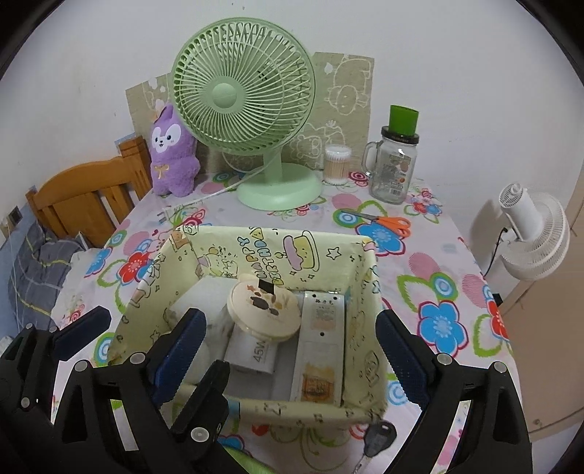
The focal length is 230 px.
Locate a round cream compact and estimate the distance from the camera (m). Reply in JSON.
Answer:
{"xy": [265, 310], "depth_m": 0.202}

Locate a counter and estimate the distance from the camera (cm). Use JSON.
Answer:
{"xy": [438, 277], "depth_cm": 27.3}

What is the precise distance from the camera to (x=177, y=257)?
0.21m

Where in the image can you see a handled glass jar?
(396,167)

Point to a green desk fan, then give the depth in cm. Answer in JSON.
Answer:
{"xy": [243, 94], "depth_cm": 22.3}

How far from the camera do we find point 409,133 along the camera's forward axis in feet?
1.01

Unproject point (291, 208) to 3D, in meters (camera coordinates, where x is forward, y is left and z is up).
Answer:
(0.394, -0.003, 0.074)

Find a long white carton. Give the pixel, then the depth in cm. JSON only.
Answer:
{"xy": [321, 346], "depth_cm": 19.4}

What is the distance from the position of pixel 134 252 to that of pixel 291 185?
31.9cm

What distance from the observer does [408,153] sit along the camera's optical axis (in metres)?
0.33

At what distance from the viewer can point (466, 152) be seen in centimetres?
42.3

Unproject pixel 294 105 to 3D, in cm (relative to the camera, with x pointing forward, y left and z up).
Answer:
(24.2, -0.6, 18.2)

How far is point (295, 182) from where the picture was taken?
419 millimetres

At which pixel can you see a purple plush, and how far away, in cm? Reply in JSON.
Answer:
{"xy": [172, 152], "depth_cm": 39.8}

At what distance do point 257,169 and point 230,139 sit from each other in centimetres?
18.3

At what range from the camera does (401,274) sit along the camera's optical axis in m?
0.28

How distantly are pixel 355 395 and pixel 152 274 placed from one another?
0.20 m

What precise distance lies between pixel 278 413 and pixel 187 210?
41.2 centimetres

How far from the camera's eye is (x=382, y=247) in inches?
12.66

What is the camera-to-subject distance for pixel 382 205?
39.9 cm

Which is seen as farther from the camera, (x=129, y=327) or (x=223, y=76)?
(x=223, y=76)

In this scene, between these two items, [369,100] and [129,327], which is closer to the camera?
[129,327]

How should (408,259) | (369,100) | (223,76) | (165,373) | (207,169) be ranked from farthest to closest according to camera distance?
(207,169) → (369,100) → (408,259) → (223,76) → (165,373)
